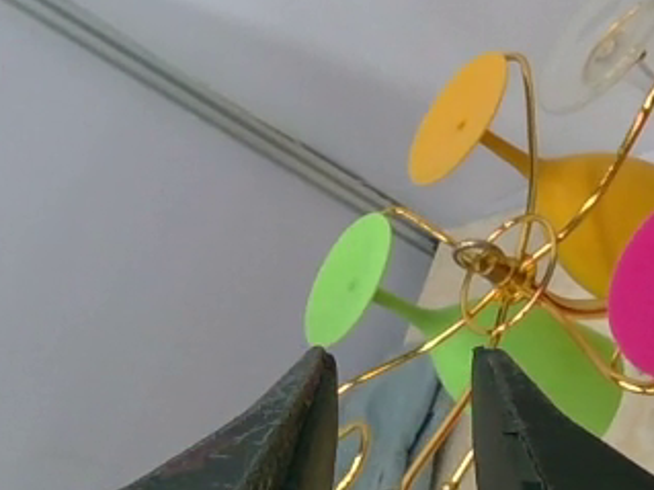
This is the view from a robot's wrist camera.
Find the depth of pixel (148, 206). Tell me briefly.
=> Maybe 40.0 in.
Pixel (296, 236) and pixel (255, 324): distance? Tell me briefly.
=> My estimate is 5.2 in.
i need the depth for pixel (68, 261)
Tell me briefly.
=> Pixel (68, 261) sits about 38.0 in away.
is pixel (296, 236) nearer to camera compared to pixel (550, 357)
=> Nope.
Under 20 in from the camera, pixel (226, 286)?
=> Nope.
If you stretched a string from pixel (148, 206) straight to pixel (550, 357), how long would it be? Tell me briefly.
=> Roughly 27.0 in.
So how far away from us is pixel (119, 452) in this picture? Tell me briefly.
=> The depth is 37.8 in.
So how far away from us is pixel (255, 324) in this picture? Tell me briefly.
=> I'd say 41.4 in.
